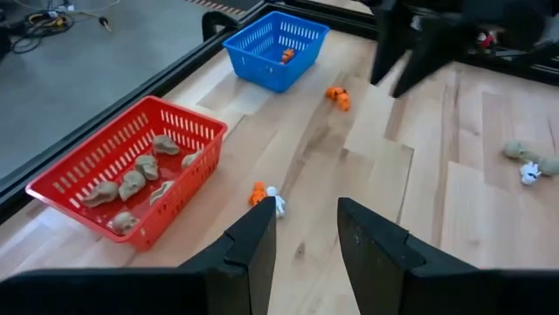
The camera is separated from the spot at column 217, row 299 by 3.9 cm.
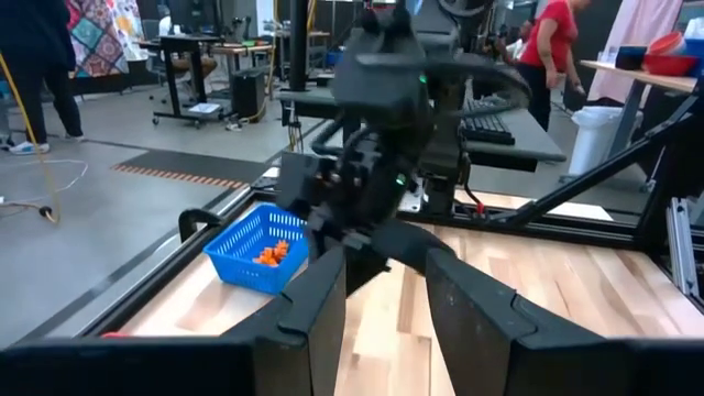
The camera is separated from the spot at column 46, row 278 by 171.4 cm.
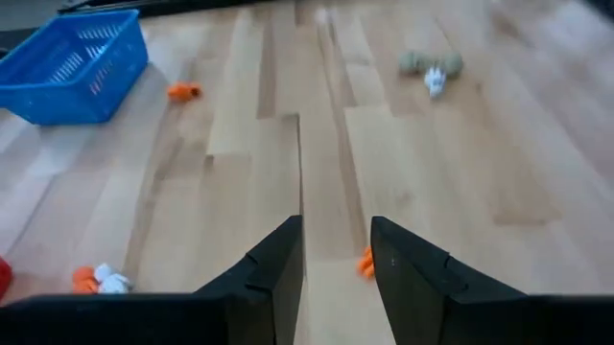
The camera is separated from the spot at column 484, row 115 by 27.9 cm.
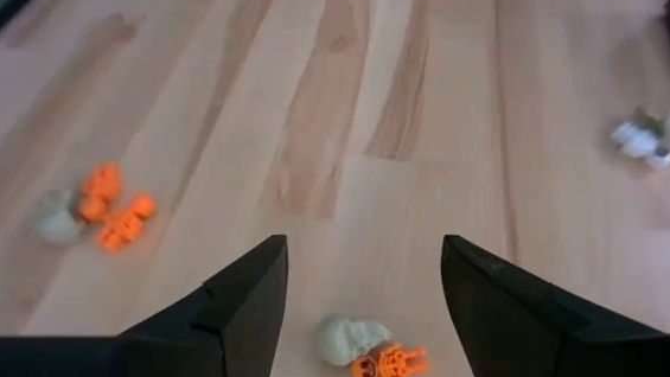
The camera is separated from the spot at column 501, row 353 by 7.7 cm.
